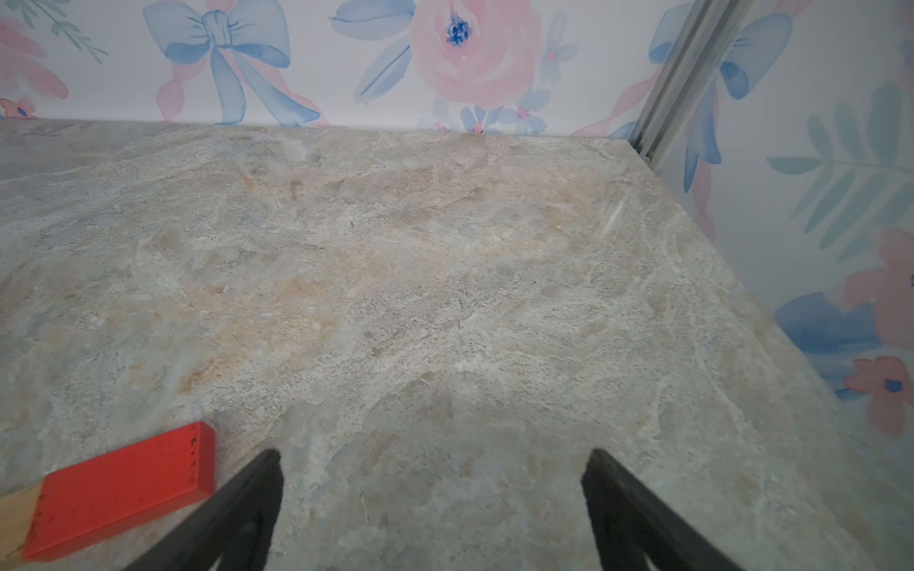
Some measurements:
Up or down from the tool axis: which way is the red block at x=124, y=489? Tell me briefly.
You'd move down.

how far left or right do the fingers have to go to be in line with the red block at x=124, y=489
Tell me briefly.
My estimate is 13.7 centimetres left.

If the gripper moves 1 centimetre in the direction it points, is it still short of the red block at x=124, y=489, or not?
Yes

